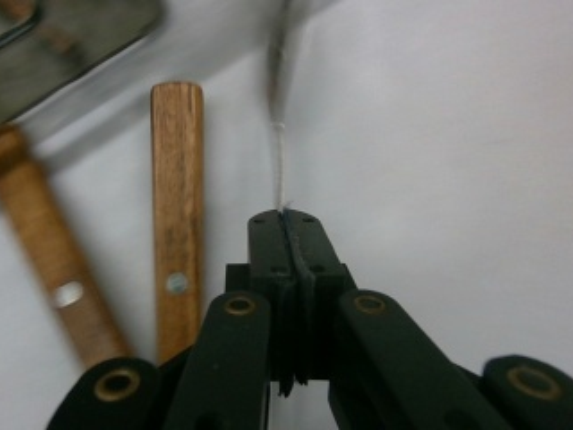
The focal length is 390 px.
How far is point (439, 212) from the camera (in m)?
0.126
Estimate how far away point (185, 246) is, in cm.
11.5
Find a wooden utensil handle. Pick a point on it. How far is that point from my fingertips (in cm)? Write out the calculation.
Where the fingertips would meet: pixel (281, 241), depth ≈ 11.4 cm
Wooden utensil handle: pixel (24, 192), depth ≈ 11.6 cm
Forward = object depth − fingertip depth = 11.6 − 11.4 = 0.2 cm
Right of the fingertips ≈ -7.7 cm
Down from the fingertips ≈ -1.4 cm
Total distance = √(forward² + right² + down²) = √(0.2² + (-7.7)² + (-1.4)²) = 7.8 cm
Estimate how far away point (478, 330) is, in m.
0.120
